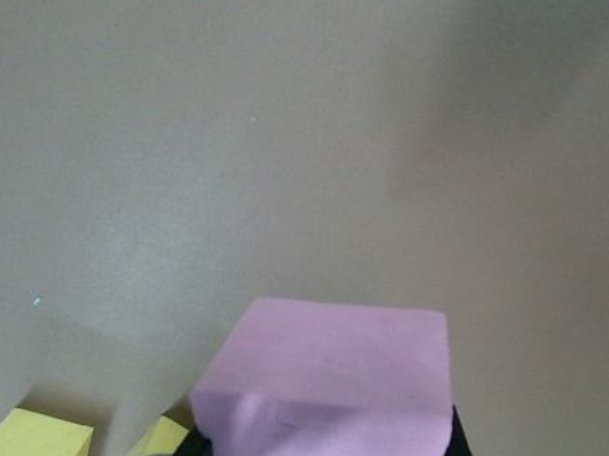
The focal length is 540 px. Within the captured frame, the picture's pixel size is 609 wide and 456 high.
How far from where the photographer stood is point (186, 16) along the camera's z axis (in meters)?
0.351

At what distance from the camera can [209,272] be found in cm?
40.8

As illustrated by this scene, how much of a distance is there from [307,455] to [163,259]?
0.301 meters

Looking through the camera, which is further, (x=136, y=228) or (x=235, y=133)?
(x=136, y=228)

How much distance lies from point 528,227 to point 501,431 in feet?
0.598

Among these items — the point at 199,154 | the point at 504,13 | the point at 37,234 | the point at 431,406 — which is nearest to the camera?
the point at 431,406

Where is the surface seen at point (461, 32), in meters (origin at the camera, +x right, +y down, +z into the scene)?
(0.100, -0.125, 0.341)

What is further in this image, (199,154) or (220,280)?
(220,280)

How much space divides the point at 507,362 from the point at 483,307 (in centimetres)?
5.6

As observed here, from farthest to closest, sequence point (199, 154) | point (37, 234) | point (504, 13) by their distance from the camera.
point (37, 234), point (199, 154), point (504, 13)

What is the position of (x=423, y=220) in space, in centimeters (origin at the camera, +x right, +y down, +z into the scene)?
(8.5, -0.5, 38.3)

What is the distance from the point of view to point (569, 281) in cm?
38.9

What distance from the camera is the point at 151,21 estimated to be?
1.163 ft

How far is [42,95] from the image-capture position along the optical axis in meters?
0.375

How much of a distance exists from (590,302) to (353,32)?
10.45 inches

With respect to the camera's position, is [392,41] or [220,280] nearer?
[392,41]

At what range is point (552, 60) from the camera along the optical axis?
13.42 inches

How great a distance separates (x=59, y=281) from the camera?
419 millimetres

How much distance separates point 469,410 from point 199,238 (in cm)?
25.7

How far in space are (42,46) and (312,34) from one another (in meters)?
0.171

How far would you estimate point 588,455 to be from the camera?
1.440 ft

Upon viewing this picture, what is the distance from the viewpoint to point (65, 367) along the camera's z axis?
1.453ft

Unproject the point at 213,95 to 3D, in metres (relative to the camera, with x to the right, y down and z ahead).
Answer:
(-0.059, -0.087, 0.366)
